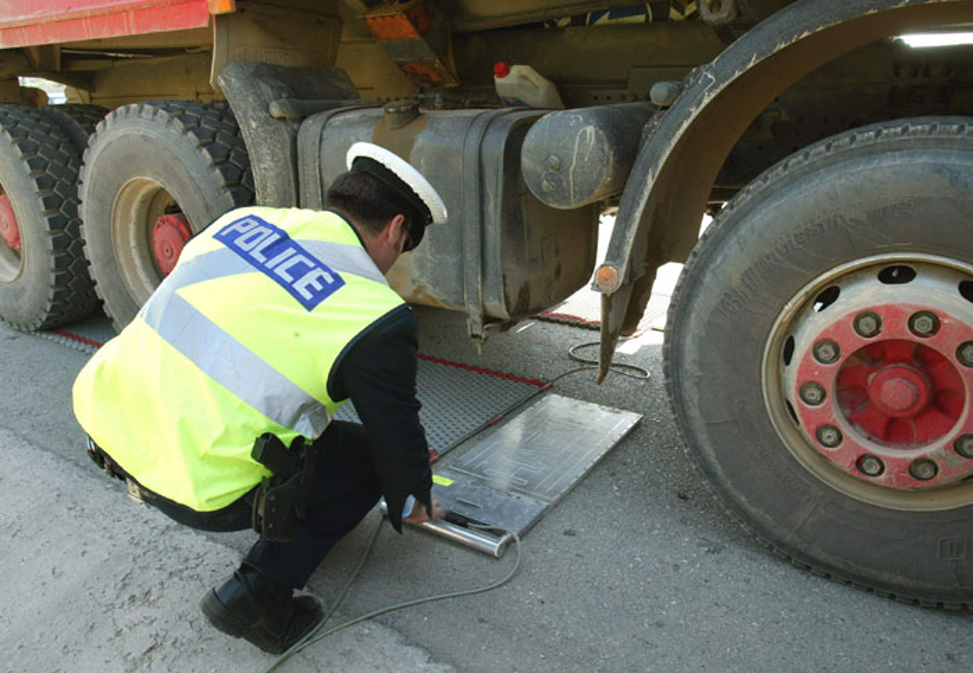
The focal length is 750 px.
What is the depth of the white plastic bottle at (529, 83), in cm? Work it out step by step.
Endpoints: (494, 84), (558, 91)
Physical size ≈ 30.4 cm
Size in the image = √((558 − 494)² + (91 − 84)²) = 64 px
Depth = focal length × physical size ÷ size in the image = 750 × 30.4 ÷ 64 = 356.2 cm
